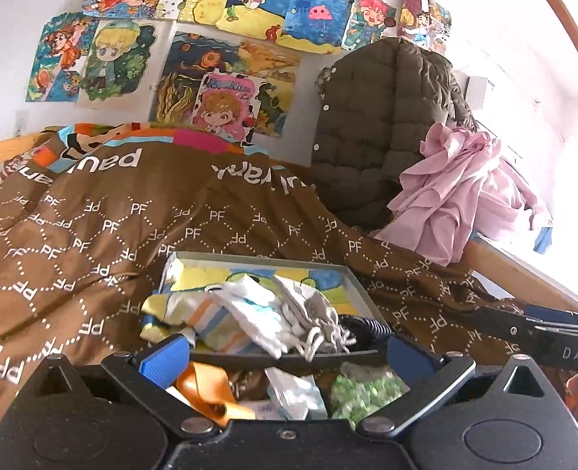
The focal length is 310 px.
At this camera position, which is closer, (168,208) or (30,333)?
(30,333)

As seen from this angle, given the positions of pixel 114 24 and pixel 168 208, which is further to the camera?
pixel 114 24

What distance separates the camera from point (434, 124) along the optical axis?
2.228 feet

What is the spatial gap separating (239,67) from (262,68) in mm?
92

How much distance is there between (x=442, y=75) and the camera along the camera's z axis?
780 mm

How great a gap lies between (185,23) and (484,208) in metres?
1.145

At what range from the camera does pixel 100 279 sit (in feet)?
1.332

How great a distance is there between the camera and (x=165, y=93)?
38.91 inches

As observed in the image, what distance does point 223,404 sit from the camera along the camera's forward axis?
0.245 m

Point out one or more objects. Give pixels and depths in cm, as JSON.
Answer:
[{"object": "shallow grey box", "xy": [357, 285], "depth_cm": 56.8}, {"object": "white packet", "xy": [293, 395], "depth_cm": 27.8}, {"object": "pink cloth", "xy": [453, 195], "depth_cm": 61.5}, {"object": "grey drawstring pouch", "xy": [314, 307], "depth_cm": 43.2}, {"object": "quilted olive jacket", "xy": [383, 129], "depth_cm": 83.5}, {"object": "orange ribbon", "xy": [207, 390], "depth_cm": 27.8}]

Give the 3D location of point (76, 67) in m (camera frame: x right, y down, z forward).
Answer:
(-0.780, -0.648, 0.820)

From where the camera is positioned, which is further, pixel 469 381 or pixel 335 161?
pixel 335 161

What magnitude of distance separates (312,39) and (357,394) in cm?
124.7

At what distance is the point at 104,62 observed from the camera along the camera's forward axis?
0.858 metres

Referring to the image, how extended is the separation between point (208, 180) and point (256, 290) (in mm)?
384

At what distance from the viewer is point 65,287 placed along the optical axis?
36.0cm

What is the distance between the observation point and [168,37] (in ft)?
2.996

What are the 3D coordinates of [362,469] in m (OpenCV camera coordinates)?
(0.014, 0.043, 0.044)
